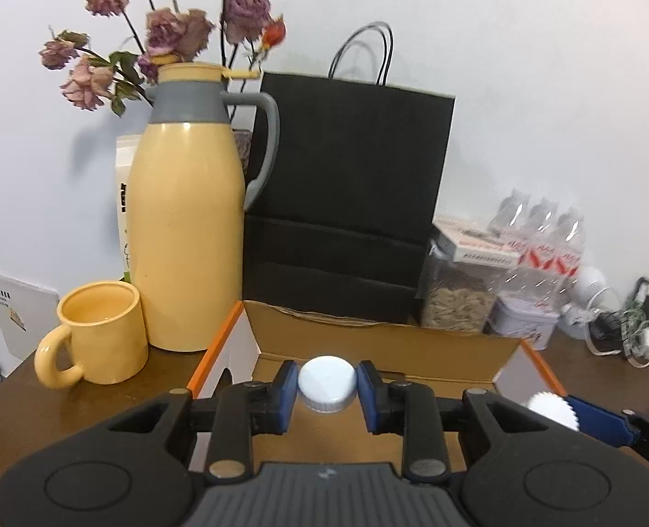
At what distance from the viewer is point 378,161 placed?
16.51 inches

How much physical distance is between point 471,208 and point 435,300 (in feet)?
0.613

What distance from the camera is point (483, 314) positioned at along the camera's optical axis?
0.453 metres

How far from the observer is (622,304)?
0.557 meters

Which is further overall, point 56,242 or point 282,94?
point 56,242

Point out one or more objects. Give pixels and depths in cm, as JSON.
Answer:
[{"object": "smooth pale cap", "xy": [326, 382], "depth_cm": 13.2}, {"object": "tin", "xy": [524, 323], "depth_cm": 44.4}, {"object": "yellow mug", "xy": [97, 332], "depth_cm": 26.5}, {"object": "black paper bag", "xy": [349, 194], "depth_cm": 44.1}, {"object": "yellow thermos", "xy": [184, 227], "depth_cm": 31.7}, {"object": "open cardboard box", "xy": [377, 341], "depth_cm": 35.6}]

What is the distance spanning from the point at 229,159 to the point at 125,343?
0.706 ft

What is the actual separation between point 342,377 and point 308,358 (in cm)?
24.6

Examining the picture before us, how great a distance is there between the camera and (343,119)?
411 mm

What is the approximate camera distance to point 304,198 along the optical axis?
1.475ft

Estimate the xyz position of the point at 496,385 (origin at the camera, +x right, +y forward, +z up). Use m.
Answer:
(0.211, 0.360, -0.146)

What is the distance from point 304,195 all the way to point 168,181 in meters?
0.193

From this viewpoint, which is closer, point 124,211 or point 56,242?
point 124,211

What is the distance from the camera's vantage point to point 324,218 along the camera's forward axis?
0.455 m

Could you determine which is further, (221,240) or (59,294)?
(59,294)

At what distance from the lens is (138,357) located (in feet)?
1.037

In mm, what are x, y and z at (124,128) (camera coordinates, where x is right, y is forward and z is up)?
(-379, 536, 263)

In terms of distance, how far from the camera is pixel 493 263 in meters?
0.397
